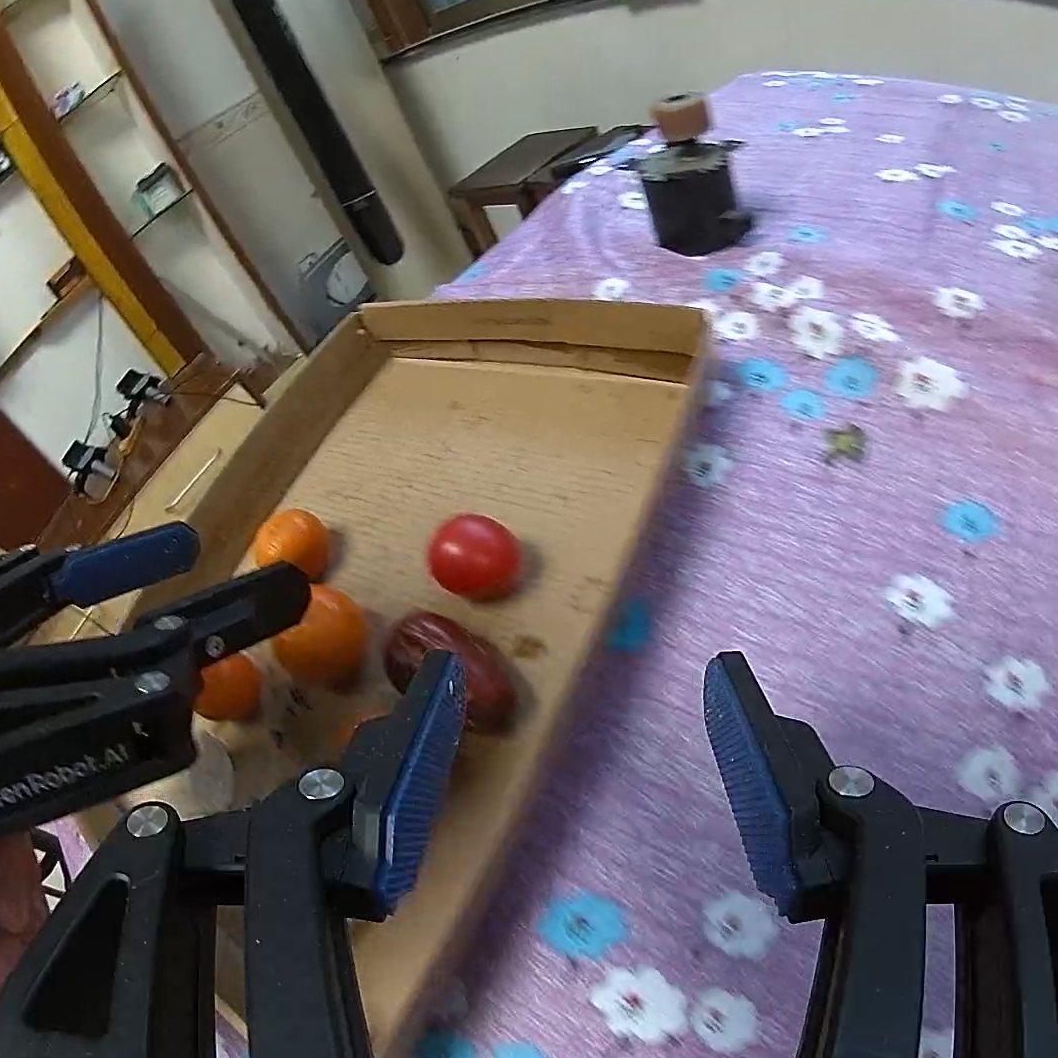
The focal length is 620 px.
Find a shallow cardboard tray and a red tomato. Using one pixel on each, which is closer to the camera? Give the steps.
Shallow cardboard tray: pixel (544, 416), depth ≈ 27.6 cm
Red tomato: pixel (472, 556), depth ≈ 20.7 cm
Depths: 20.7 < 27.6
Answer: red tomato
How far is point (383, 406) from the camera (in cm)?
31.6
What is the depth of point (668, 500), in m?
0.23
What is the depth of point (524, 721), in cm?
19.1
